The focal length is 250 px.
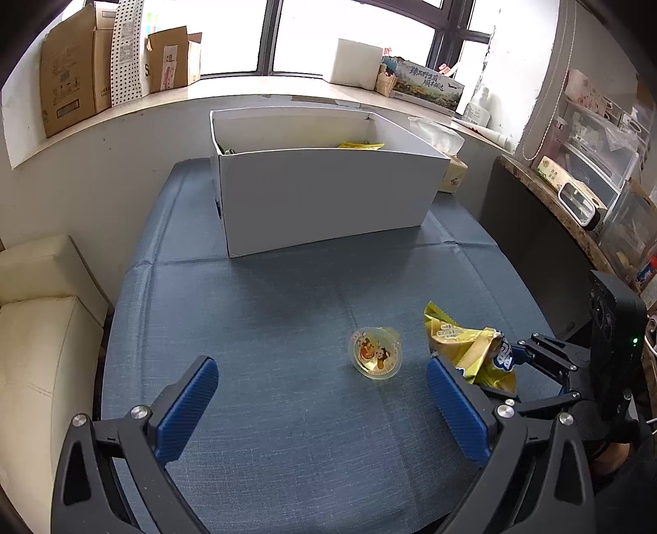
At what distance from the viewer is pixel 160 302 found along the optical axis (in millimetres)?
212

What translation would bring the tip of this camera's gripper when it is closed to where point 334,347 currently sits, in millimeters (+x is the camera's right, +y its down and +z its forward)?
(9, 20, 87)

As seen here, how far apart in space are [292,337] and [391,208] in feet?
0.676

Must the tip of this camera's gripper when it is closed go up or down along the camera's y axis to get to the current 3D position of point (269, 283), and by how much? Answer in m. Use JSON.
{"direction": "up", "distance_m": 0.036}

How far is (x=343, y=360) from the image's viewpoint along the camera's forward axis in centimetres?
21.0

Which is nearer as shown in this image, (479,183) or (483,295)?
(483,295)

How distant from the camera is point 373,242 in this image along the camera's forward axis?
0.318 metres

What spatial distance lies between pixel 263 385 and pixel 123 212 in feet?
1.835

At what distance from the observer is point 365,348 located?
0.650 feet

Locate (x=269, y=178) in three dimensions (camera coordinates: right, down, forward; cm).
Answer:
(-4.9, -9.5, 20.8)

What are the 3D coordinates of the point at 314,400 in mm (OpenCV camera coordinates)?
(-7, 91, 185)

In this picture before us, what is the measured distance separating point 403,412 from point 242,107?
1.711 feet

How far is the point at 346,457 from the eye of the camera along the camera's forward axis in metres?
0.158

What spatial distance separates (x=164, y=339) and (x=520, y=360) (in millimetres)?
328

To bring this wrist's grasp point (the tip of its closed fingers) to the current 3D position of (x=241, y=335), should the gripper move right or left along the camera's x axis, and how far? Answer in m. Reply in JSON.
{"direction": "left", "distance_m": 0.072}

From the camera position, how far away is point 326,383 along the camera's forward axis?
0.195m

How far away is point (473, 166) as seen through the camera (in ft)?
1.889

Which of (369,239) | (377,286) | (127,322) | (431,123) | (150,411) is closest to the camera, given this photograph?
(150,411)

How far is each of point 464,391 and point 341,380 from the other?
134mm

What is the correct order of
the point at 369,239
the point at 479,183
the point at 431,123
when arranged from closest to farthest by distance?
the point at 369,239
the point at 431,123
the point at 479,183

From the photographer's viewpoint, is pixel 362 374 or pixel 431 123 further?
pixel 431 123

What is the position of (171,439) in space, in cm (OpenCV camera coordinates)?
(-5.1, 5.1, 6.1)

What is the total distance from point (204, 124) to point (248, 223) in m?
0.316

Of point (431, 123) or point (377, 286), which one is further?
point (431, 123)

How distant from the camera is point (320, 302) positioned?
246mm

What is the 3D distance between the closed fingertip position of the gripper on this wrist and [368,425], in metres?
0.096

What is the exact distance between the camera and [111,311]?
2.186 ft
